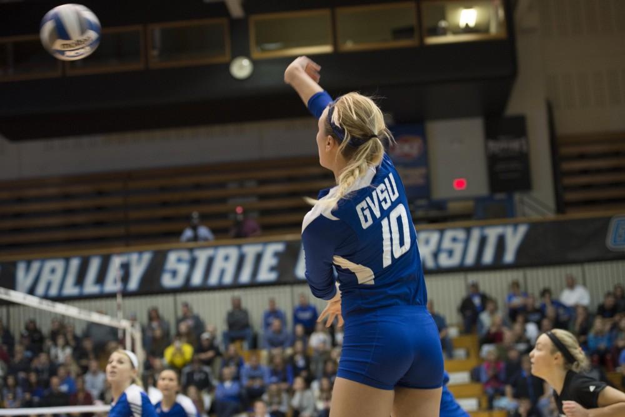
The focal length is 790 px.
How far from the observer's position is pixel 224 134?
76.1 feet

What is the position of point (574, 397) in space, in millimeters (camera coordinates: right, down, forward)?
(1509, 1090, 4566)

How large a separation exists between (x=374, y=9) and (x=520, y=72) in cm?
556

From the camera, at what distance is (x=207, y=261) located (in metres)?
18.6

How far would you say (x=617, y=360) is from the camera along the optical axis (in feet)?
50.8

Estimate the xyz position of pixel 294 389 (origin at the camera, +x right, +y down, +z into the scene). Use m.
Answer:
(-0.35, 3.47, 15.23)

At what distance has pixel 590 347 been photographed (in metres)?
16.0

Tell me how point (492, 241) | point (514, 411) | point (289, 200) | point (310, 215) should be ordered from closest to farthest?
point (310, 215) < point (514, 411) < point (492, 241) < point (289, 200)

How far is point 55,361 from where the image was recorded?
1695 cm

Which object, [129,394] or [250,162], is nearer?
[129,394]

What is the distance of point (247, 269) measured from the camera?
18516 millimetres

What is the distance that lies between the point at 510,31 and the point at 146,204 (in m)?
11.2

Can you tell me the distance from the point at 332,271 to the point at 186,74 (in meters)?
17.4

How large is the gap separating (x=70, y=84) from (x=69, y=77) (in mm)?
178

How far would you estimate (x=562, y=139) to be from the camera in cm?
2302

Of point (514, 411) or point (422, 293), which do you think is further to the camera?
point (514, 411)

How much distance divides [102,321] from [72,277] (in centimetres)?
845

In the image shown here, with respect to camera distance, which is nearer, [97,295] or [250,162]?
[97,295]

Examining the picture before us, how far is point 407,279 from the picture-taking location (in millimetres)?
3018

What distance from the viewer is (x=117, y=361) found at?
5.87m

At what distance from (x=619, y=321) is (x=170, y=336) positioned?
9694mm

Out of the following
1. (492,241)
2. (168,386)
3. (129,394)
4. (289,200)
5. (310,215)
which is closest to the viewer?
(310,215)

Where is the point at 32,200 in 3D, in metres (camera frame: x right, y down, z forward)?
(-8.22, -0.24, 23.31)
